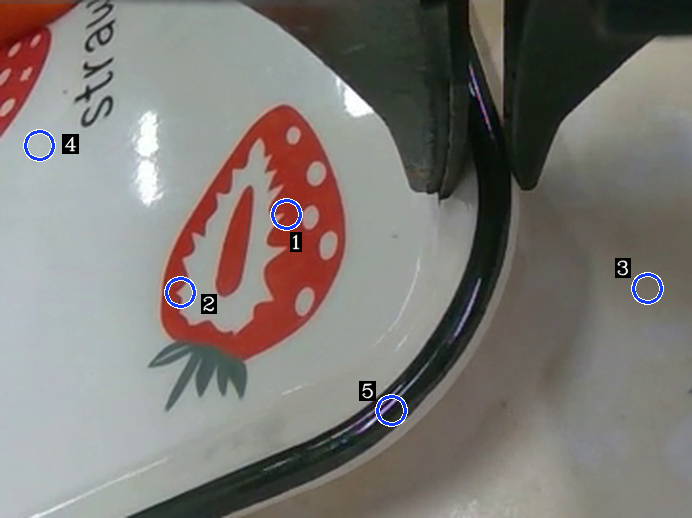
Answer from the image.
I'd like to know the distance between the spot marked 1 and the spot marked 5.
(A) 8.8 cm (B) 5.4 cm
B

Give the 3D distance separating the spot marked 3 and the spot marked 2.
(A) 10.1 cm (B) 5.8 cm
A

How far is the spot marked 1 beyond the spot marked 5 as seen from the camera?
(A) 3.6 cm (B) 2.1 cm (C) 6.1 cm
A

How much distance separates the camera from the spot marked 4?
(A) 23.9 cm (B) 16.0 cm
A

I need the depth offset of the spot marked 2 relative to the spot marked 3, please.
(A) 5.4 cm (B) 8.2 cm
A

